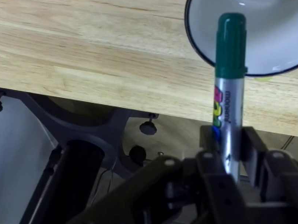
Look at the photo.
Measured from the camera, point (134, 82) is 0.368m away.
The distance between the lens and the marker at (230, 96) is 0.151m.
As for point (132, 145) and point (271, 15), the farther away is point (132, 145).
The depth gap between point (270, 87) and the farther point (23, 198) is 1.601m.
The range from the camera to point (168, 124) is 1.659m.
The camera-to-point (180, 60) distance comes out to 0.316m.
